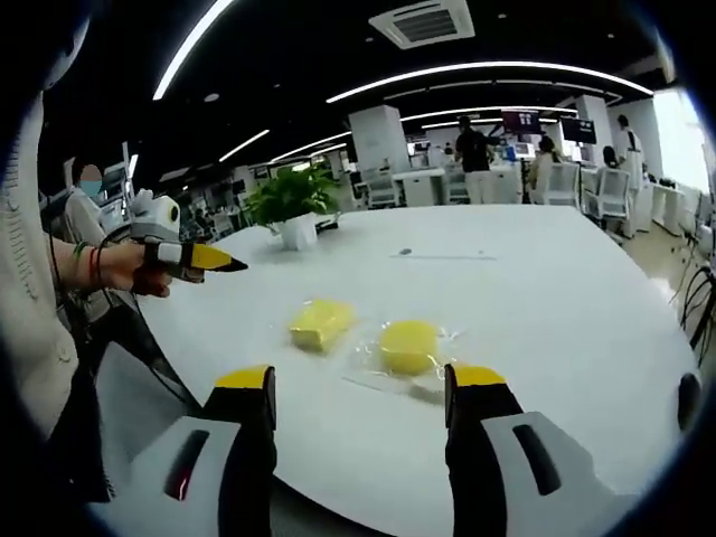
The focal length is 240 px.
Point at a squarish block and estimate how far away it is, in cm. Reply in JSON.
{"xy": [321, 322], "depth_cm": 37.5}
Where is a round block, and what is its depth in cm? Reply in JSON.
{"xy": [410, 345], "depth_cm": 28.8}
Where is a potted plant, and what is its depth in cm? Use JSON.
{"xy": [293, 196], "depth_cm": 82.0}
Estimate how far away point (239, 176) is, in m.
5.661
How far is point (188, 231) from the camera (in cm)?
494.2
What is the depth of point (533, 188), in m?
2.063
